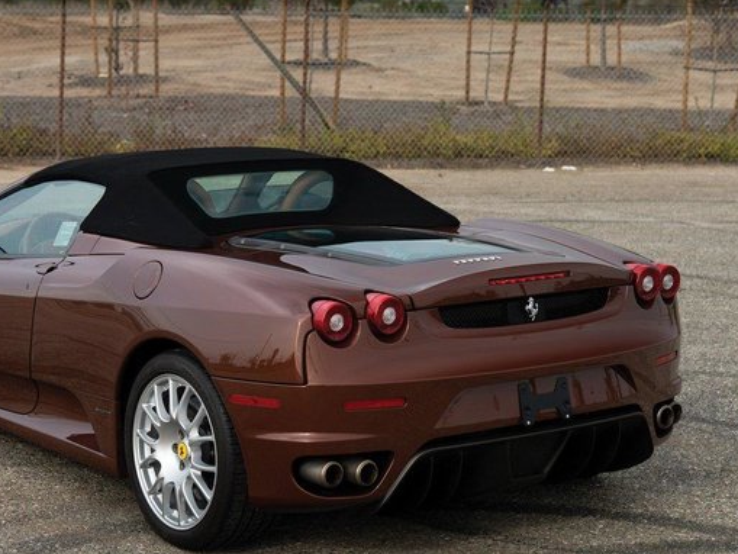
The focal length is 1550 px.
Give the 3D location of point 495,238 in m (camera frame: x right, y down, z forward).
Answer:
(0.48, -0.15, 5.92)

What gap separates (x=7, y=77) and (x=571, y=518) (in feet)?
109

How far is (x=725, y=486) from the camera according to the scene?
605 centimetres

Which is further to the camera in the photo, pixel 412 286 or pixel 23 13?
pixel 23 13

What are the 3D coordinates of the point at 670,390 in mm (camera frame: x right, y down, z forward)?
(1055, 399, 5525)

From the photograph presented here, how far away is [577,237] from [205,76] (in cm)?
3216

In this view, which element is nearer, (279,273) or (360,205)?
(279,273)

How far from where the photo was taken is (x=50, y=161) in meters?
19.4

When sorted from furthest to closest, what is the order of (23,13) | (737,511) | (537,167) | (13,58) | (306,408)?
1. (13,58)
2. (23,13)
3. (537,167)
4. (737,511)
5. (306,408)

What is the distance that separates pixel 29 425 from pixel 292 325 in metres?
1.62

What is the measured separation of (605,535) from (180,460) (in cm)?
149

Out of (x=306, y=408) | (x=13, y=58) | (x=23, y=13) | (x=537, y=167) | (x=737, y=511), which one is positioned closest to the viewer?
(x=306, y=408)

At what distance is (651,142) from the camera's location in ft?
67.8

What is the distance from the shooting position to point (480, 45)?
154ft

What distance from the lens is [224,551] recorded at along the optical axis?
5.18 m

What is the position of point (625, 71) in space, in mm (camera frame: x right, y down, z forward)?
(6466, -5182, 39730)

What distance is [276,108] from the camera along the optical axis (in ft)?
90.4

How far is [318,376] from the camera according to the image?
4722mm

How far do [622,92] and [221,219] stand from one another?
31295 mm

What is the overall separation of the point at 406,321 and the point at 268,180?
1430 millimetres

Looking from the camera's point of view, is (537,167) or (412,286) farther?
(537,167)

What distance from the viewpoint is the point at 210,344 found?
4.95 metres

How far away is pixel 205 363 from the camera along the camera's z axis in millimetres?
4950
